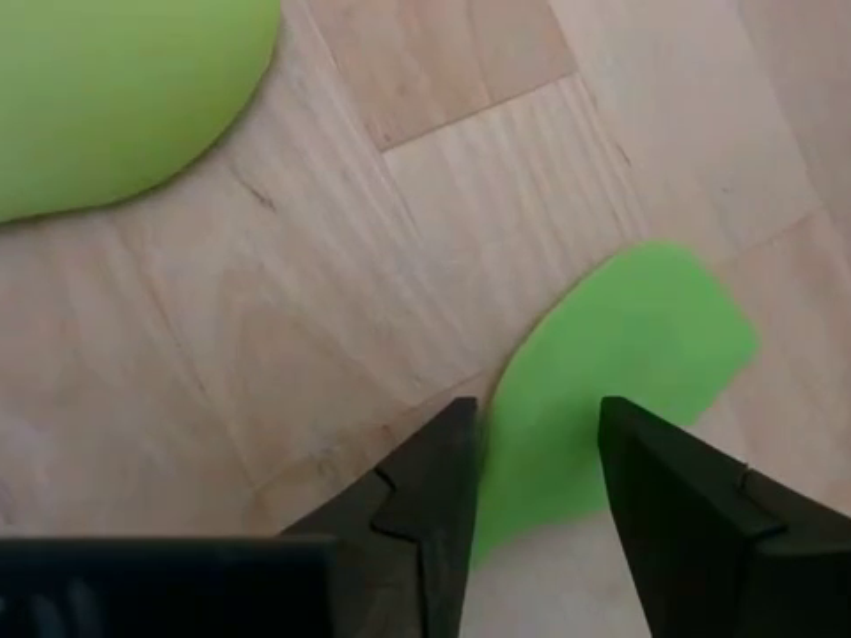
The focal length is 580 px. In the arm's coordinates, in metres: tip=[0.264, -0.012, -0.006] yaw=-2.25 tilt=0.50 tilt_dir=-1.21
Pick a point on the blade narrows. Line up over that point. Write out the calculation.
Blade narrows: at (536, 451)
Spot straight below the gripper: (526, 417)
Gap right in the image ≈ 0.003 m
Gap up in the image ≈ -0.007 m
Image right, in the arm's axes = (cos(yaw), sin(yaw)) = (cos(-2.25), sin(-2.25)) = (-0.628, -0.778)
Image up, in the arm's axes = (-sin(yaw), cos(yaw)) = (0.778, -0.628)
Move = gap right × image right + gap up × image up = 0.003 × (-0.628, -0.778) + (-0.007) × (0.778, -0.628) = (-0.007, 0.002) m
New position = tip + move = (0.264, -0.012) + (-0.007, 0.002) = (0.257, -0.010) m
Distance to move = √((-0.007)² + 0.002²) = 0.007 m
Already lined up (within 0.02 m)? 0.007 < 0.02, so yes
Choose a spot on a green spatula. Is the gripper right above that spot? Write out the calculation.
Green spatula: at (623, 362)
Spot straight below the gripper: (526, 417)
Gap right in the image ≈ 0.021 m
Gap up in the image ≈ 0.011 m
Image right, in the arm's axes = (cos(yaw), sin(yaw)) = (cos(-2.25), sin(-2.25)) = (-0.628, -0.778)
Image up, in the arm's axes = (-sin(yaw), cos(yaw)) = (0.778, -0.628)
Move = gap right × image right + gap up × image up = 0.021 × (-0.628, -0.778) + 0.011 × (0.778, -0.628) = (-0.005, -0.023) m
New position = tip + move = (0.264, -0.012) + (-0.005, -0.023) = (0.259, -0.035) m
Distance to move = √((-0.005)² + (-0.023)²) = 0.024 m
Lined up (within 0.02 m)? 0.024 ≥ 0.02, so no
